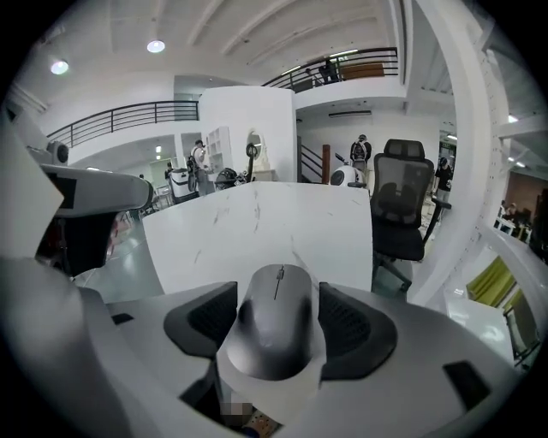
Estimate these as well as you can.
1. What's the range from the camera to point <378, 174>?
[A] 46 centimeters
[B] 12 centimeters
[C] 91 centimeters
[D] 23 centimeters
C
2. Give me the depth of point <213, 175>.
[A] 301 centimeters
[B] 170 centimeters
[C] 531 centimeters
A
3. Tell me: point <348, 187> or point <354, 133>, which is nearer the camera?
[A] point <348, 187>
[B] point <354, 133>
A
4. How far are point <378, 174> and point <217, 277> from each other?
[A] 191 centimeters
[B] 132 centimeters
B
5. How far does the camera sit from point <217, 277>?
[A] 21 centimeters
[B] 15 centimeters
B
